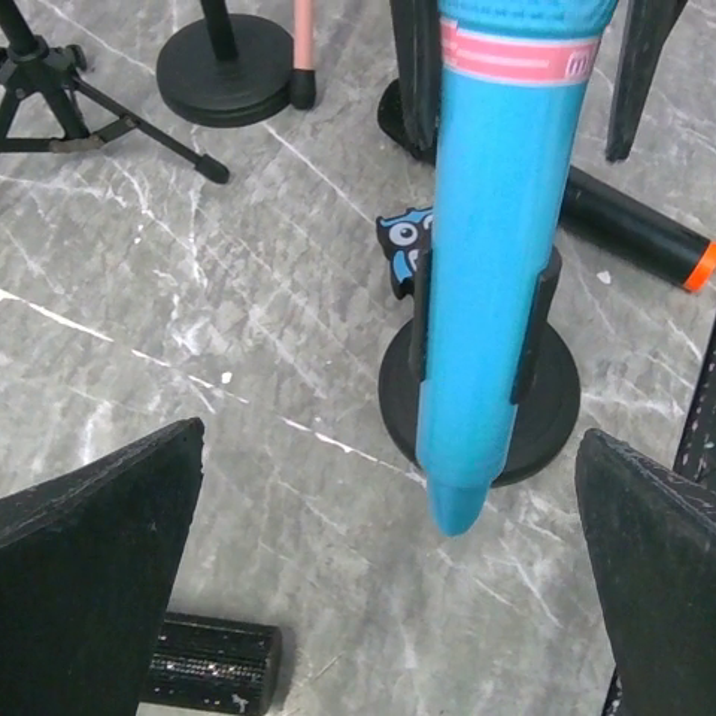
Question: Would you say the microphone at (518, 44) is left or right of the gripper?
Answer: Looks like right.

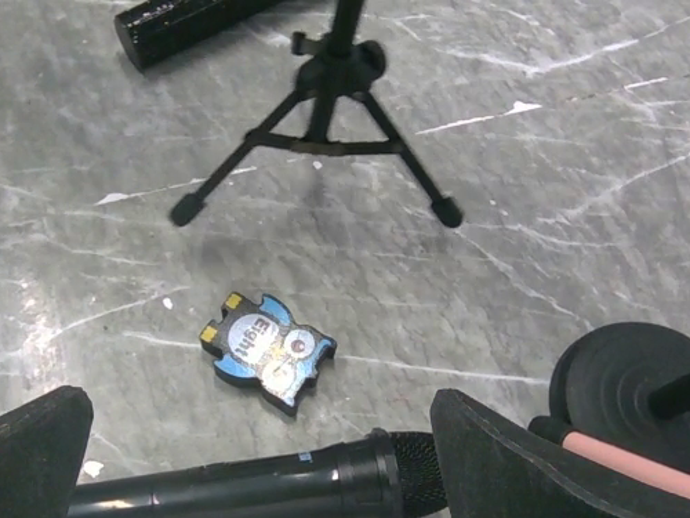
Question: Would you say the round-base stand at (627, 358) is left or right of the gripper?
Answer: Looks like right.

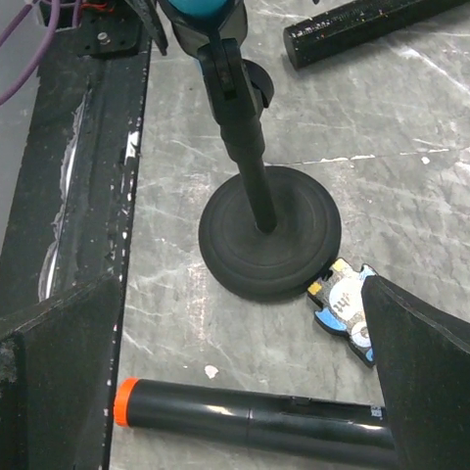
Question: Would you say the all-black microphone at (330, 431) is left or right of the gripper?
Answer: Looks like right.

